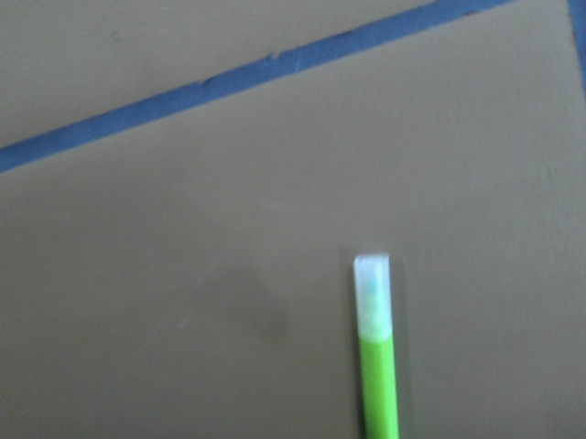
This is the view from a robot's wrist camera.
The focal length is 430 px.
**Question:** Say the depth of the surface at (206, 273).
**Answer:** From the viewpoint of this photo, the surface at (206, 273) is 20.5cm away.

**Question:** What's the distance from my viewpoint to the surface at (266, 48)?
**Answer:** In this image, the depth of the surface at (266, 48) is roughly 18.8cm.

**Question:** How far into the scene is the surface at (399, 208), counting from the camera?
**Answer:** The range from the camera to the surface at (399, 208) is 20.2cm.

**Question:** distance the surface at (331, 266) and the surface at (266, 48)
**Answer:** The distance of the surface at (331, 266) from the surface at (266, 48) is about 10.5cm.

